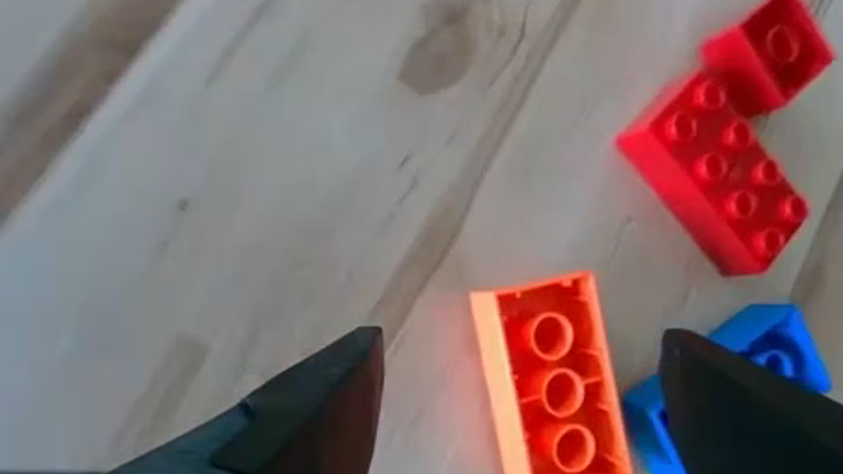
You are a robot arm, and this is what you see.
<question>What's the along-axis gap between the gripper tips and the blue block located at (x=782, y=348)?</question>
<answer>7.8 cm.</answer>
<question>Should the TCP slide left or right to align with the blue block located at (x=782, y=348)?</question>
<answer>Right.</answer>
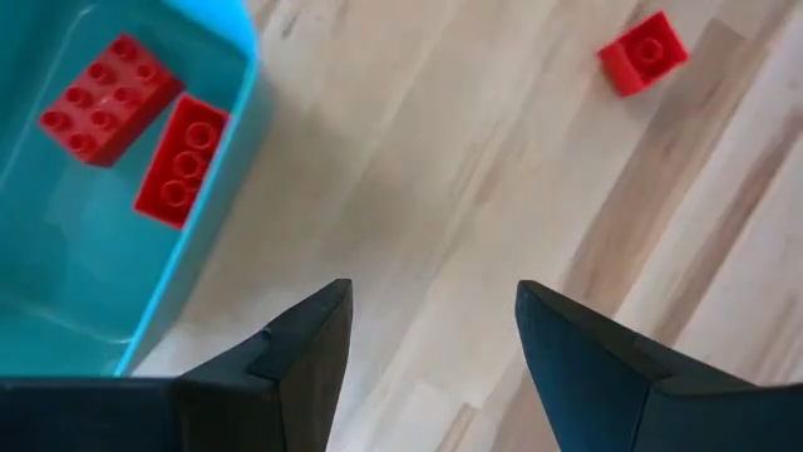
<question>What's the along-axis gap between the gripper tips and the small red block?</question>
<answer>14.9 cm.</answer>
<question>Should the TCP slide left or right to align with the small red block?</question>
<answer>Right.</answer>
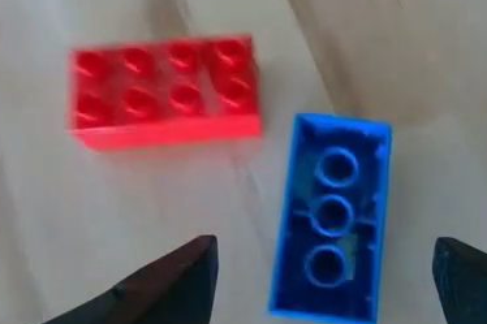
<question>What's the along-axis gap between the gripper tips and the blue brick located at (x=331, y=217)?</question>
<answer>2.9 cm.</answer>
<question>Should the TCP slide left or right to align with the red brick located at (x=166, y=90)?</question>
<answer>Left.</answer>
